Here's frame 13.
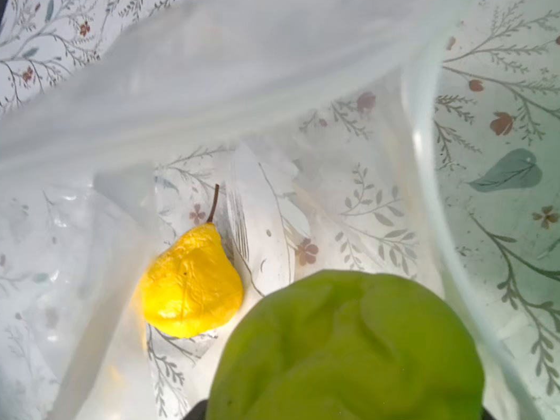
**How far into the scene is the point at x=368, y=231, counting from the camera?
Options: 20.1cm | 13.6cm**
20.1cm

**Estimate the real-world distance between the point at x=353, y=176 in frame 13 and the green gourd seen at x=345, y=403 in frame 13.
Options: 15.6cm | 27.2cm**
15.6cm

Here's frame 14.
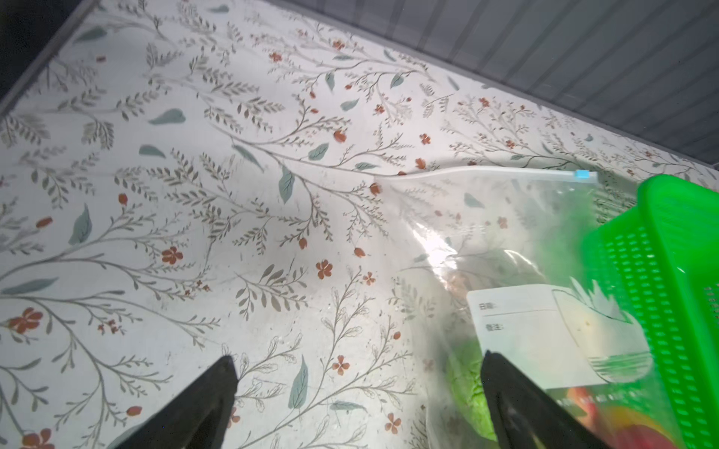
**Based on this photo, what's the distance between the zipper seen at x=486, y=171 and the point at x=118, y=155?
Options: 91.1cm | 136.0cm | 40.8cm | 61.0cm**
40.8cm

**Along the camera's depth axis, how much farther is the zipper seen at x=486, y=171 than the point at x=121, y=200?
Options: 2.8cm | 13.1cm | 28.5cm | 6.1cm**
13.1cm

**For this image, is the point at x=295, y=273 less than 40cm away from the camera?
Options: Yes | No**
Yes

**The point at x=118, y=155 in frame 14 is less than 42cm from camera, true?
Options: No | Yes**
Yes

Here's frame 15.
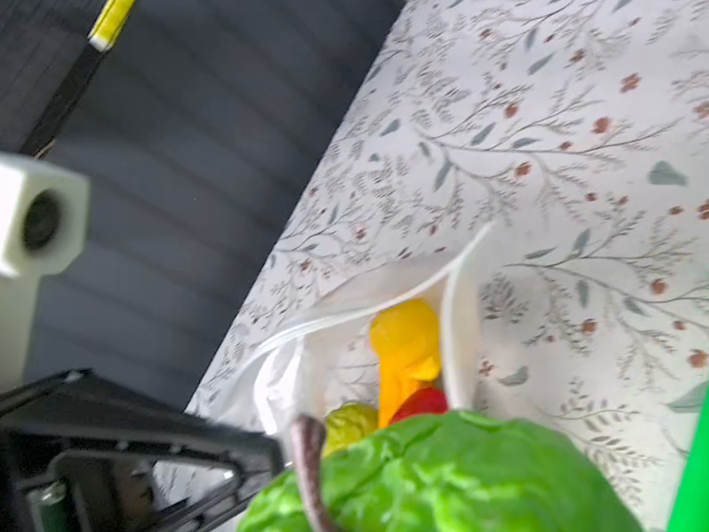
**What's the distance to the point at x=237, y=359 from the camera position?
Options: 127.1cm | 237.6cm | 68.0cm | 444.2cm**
68.0cm

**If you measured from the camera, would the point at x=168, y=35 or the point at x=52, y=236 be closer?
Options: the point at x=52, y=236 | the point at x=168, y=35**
the point at x=52, y=236

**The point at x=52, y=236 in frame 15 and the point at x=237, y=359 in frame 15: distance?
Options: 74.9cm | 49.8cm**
49.8cm

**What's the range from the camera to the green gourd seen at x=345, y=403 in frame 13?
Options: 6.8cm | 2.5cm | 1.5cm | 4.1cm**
6.8cm

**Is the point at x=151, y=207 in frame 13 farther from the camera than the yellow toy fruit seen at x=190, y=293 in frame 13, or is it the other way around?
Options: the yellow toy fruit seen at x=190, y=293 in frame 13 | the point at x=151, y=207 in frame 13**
the point at x=151, y=207 in frame 13

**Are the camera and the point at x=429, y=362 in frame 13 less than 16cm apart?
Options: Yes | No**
Yes

